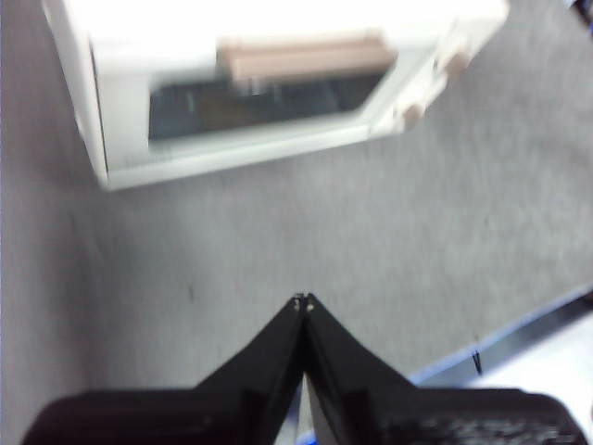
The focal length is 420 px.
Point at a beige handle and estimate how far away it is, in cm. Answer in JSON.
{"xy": [289, 60], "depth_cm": 28.1}
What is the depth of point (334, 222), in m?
0.480
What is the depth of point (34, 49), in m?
0.442
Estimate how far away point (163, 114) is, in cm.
32.4
